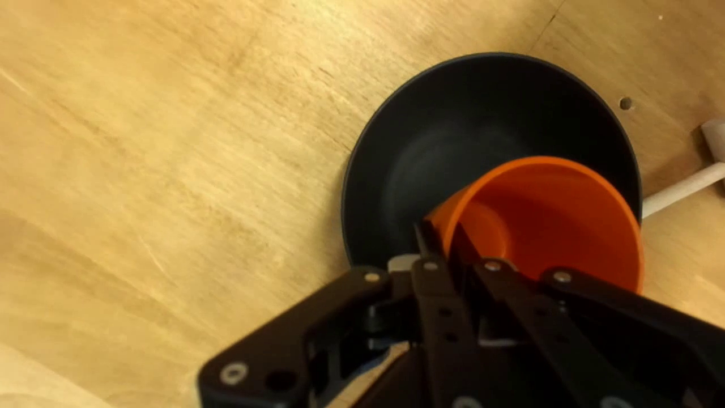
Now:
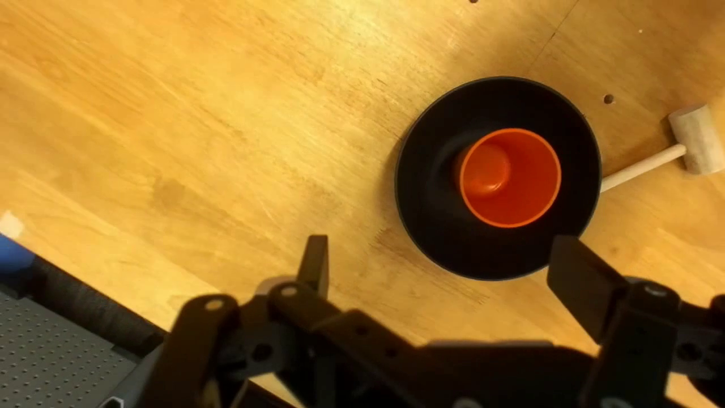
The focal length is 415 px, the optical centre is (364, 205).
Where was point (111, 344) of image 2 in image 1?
out of view
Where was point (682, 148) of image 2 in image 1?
[723, 168]
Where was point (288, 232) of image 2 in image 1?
[187, 289]
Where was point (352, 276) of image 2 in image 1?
hidden
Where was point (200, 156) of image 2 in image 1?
[51, 174]
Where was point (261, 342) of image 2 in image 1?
on the gripper
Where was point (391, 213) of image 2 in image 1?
[341, 259]
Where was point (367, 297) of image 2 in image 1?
hidden
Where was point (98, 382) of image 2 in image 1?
out of view
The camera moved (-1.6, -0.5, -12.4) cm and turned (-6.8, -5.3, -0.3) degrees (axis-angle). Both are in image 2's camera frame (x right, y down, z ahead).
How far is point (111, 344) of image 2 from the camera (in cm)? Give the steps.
Same point in image 1: out of view, so can't triangulate
Depth by eye ≈ 128.4 cm
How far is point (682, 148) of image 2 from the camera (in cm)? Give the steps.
Same point in image 1: (723, 168)
Lens distortion: small
Corrected for the turn = (723, 168) rotated by (6.8, 5.3, 0.3) degrees = (804, 114)
Shift in x = 804 − 682 = 122 px
Pixels from centre = 804 − 364 = 440 px
Depth = (focal length × move right − pixels from centre × move ahead) ÷ shift = (415 × (-1.6) − 440 × (-12.4)) ÷ 122 = (-664 − (-5456)) ÷ 122 = 4792 ÷ 122 = 39.3 cm
